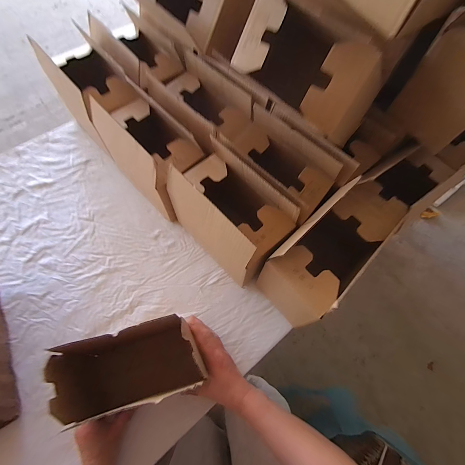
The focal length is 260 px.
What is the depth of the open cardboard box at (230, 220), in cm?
55.6
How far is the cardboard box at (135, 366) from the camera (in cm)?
43.8
